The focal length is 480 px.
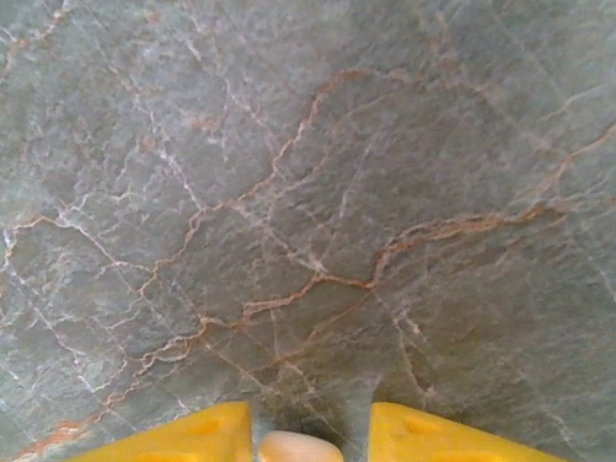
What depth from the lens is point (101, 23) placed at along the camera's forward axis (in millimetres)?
75

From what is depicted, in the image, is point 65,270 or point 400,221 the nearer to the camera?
point 400,221

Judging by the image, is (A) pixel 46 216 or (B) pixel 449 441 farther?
(A) pixel 46 216

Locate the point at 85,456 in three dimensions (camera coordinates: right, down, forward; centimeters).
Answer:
(-3.2, 3.3, 6.8)

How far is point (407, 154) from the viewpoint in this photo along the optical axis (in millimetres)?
71

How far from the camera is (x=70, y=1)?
75 mm

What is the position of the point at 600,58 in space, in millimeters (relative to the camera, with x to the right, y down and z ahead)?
(37, -22, 60)

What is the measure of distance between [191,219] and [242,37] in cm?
3.1

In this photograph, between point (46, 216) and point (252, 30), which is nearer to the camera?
point (252, 30)

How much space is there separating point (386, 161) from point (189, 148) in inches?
1.26

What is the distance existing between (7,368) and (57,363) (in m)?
0.015

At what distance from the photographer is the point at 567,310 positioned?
73 mm

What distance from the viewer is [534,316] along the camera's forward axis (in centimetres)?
7.5

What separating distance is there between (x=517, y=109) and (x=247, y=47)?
0.039 metres

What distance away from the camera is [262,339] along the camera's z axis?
90mm

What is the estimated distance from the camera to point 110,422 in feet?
0.359

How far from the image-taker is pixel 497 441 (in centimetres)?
7.2

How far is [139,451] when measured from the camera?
0.070m

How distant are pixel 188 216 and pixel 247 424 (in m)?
0.038

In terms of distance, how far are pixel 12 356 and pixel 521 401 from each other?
0.109 metres

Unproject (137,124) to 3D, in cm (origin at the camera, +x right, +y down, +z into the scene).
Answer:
(-2.8, -1.8, 8.0)
